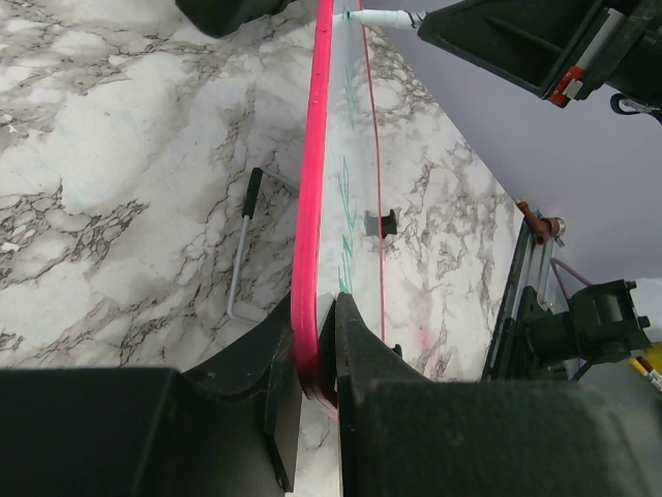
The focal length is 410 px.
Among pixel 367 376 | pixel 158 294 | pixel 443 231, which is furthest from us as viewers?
pixel 443 231

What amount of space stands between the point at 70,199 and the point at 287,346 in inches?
10.04

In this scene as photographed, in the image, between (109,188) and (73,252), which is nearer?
(73,252)

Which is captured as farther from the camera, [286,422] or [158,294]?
[158,294]

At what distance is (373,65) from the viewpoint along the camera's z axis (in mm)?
621

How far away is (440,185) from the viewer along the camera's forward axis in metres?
0.602

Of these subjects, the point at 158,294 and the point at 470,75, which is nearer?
the point at 158,294

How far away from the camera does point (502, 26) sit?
22.7 centimetres

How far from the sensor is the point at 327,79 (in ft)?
0.487

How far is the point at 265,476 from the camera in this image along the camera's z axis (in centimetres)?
7.3

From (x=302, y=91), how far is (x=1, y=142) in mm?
309

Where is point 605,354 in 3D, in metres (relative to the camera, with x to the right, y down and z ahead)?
(0.324, 0.120, 0.477)

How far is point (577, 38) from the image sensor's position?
214mm

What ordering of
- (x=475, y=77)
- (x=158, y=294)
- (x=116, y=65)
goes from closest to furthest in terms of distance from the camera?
1. (x=158, y=294)
2. (x=116, y=65)
3. (x=475, y=77)

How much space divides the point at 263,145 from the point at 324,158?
29.5cm

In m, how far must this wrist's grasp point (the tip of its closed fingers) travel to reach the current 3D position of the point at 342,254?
0.025

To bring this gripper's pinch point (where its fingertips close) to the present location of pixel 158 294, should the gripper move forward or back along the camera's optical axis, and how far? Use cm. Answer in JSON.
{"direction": "forward", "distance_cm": 13.9}

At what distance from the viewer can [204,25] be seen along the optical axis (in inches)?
16.30

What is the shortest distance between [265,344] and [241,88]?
0.389m

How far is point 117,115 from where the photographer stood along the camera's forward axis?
322 mm

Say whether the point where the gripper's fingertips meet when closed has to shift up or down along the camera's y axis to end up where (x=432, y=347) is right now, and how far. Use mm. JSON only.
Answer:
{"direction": "down", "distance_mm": 86}

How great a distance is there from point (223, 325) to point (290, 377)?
8.83 inches

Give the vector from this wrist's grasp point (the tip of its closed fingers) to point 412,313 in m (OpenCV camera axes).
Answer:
(0.094, 0.048, 0.303)

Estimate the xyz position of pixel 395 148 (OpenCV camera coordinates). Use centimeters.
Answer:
(8.6, -14.6, 56.4)

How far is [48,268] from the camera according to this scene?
0.252 m

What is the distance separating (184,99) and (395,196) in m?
0.272

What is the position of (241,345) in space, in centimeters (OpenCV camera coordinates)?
(-2.2, 2.1, 9.5)
